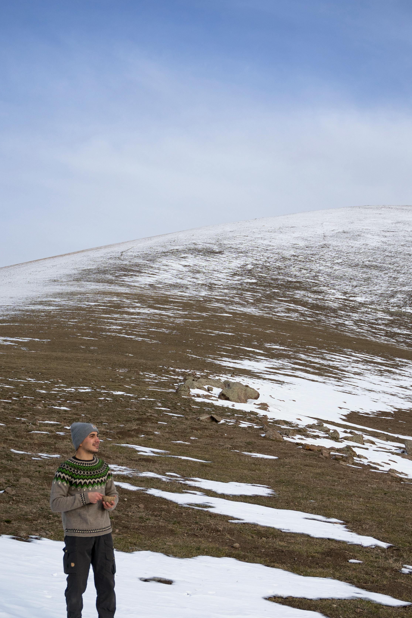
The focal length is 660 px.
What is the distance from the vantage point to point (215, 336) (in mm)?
44005

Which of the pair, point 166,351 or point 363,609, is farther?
point 166,351

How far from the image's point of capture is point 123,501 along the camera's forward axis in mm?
12687

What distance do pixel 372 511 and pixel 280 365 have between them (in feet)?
72.8

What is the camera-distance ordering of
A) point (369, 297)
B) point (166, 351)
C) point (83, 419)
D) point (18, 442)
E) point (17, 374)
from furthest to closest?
point (369, 297), point (166, 351), point (17, 374), point (83, 419), point (18, 442)

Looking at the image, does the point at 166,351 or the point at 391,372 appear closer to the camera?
the point at 166,351

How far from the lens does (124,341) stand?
37.5m

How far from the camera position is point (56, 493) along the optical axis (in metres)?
6.48

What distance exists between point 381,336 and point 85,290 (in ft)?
86.8

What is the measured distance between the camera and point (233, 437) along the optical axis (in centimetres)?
2100

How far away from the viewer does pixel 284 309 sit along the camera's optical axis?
2473 inches

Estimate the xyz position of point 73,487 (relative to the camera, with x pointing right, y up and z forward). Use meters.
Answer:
(-1.35, -1.82, 6.56)

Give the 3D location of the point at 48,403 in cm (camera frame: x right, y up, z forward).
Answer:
(-509, -307, 2100)

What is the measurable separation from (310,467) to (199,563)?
925 cm

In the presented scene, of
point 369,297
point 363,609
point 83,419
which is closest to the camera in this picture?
point 363,609

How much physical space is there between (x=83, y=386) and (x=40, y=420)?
5873mm

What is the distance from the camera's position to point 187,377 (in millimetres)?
29231

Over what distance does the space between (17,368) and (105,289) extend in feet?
117

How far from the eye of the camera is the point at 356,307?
68613 millimetres

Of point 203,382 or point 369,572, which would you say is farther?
point 203,382

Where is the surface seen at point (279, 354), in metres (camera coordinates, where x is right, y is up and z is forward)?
(4.49, -2.87, 41.18)

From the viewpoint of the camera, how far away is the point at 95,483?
6626mm

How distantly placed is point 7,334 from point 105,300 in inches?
728
